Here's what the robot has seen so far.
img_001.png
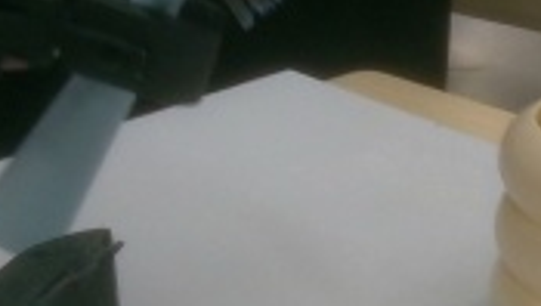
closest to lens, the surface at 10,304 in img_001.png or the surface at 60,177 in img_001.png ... surface at 10,304 in img_001.png
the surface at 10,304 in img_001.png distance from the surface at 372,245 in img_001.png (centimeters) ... 31.7
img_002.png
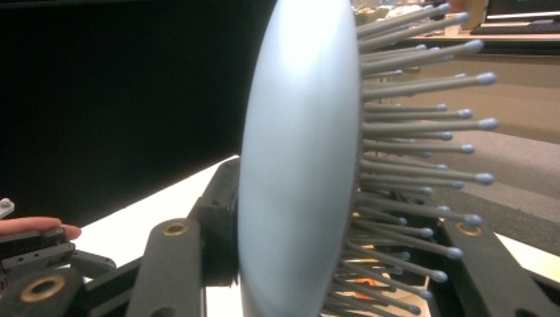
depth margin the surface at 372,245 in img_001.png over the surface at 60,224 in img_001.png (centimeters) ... 15.1
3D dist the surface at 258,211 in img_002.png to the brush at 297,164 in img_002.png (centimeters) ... 1.5
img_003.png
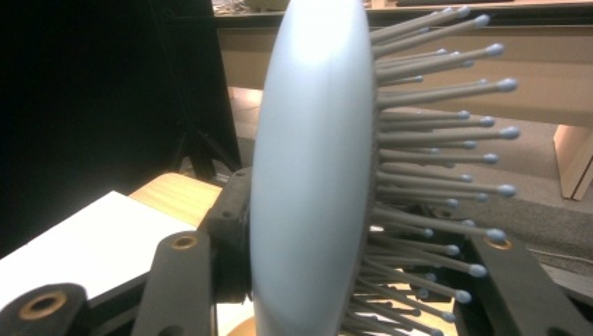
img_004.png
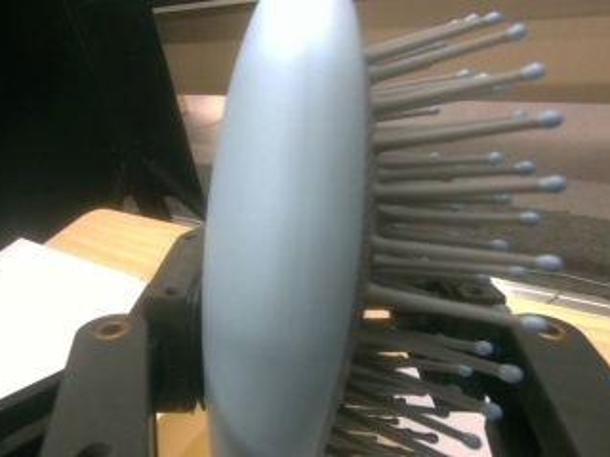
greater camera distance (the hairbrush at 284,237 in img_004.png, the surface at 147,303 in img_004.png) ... surface at 147,303 in img_004.png
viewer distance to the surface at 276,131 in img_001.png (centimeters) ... 53.8
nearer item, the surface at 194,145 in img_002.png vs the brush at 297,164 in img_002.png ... brush at 297,164 in img_002.png
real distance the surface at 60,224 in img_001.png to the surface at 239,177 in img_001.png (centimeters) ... 25.1
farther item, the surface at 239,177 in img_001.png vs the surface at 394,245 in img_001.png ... surface at 239,177 in img_001.png
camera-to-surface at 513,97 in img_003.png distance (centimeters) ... 123.1
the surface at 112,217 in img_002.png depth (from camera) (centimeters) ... 48.9
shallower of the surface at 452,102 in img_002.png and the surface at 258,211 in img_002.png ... surface at 258,211 in img_002.png
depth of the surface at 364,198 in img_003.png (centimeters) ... 5.6
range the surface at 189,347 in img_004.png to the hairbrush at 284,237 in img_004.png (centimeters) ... 3.6
